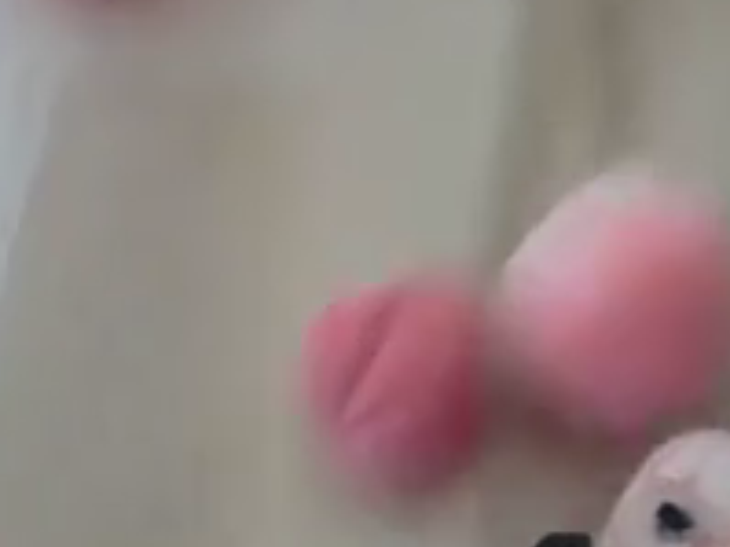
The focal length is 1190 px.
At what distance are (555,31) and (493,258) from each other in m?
0.046

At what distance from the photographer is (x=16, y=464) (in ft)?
0.593

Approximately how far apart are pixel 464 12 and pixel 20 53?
75 millimetres

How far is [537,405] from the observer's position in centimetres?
17.0

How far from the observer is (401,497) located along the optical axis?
0.168 m

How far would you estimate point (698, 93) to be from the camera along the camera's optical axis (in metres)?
0.193

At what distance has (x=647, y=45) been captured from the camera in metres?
0.200

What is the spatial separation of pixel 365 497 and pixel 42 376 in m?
0.053

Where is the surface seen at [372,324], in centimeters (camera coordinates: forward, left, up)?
(15.7, -0.2, -0.7)

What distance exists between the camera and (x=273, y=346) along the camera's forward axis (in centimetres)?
18.3

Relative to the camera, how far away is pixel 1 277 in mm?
198

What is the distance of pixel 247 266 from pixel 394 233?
0.023 metres

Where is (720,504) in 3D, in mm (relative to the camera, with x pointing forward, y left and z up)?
(87, -27, -18)

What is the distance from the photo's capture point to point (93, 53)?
218 millimetres

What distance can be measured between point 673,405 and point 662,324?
14mm

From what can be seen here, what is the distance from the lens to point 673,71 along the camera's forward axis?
0.196 meters

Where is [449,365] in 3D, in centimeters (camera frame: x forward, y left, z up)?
(15.6, -1.1, -1.2)
